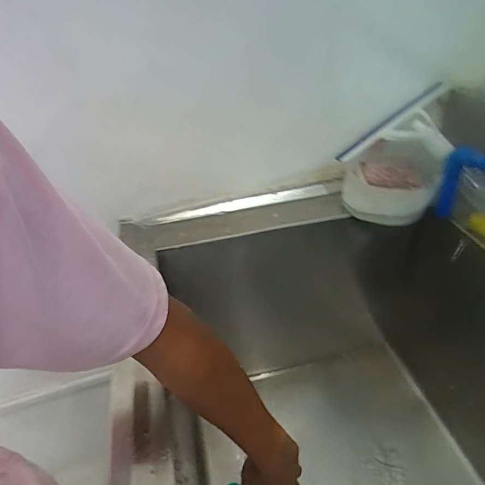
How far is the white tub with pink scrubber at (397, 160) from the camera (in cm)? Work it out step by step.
Opposite edges: (351, 215), (444, 136)
Physical span ≈ 19.9 cm
Span in the image = √((444 - 351)² + (215 - 136)²) = 122 px
Focal length ≈ 390 px
Depth = focal length × physical span / span in the image = 390 × 19.9 / 122 = 63.6 cm
